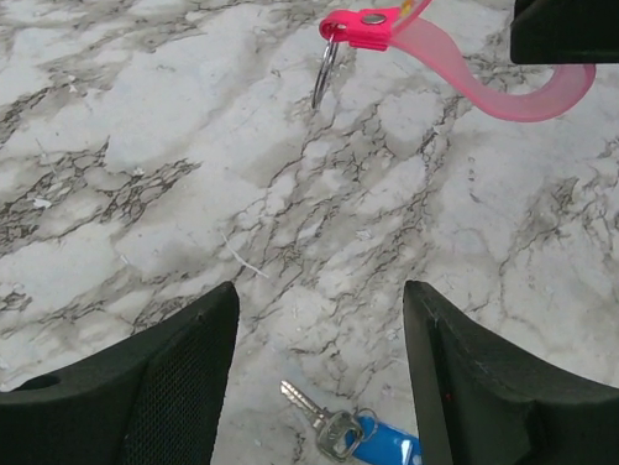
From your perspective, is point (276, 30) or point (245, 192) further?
point (276, 30)

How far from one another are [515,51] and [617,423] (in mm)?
120

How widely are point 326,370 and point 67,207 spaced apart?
0.574 feet

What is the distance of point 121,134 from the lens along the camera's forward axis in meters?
0.316

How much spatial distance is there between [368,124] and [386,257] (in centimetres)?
11.2

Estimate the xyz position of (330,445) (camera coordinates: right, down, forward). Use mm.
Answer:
(11, 112, 255)

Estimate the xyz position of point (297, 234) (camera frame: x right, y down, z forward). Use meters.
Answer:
(-0.007, 0.001, 0.311)

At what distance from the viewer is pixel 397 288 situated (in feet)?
1.012

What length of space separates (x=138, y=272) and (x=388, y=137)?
20.2 centimetres

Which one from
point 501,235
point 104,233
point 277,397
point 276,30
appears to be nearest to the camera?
point 277,397

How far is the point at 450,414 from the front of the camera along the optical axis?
0.296 feet

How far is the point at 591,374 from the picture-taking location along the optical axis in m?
0.311

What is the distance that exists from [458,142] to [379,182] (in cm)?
8.7

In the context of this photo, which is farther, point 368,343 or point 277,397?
point 368,343

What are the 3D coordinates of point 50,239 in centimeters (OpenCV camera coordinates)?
(-14.2, 0.4, 27.6)

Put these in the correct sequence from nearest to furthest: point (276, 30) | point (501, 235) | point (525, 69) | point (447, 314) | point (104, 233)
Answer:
point (447, 314), point (104, 233), point (501, 235), point (276, 30), point (525, 69)

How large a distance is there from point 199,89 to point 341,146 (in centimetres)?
10.8

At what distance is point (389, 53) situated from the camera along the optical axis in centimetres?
41.1

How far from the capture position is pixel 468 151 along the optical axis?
37.9cm

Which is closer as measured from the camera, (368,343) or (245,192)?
(368,343)

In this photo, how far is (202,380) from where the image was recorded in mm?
110

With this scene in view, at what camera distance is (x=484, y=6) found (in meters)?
0.479

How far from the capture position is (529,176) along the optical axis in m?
0.382
